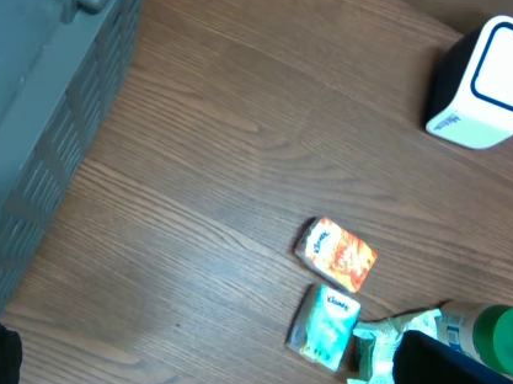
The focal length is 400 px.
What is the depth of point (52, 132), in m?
0.239
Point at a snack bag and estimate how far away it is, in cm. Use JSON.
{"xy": [338, 255], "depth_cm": 42.2}
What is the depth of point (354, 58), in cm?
49.6
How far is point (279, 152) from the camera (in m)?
0.461
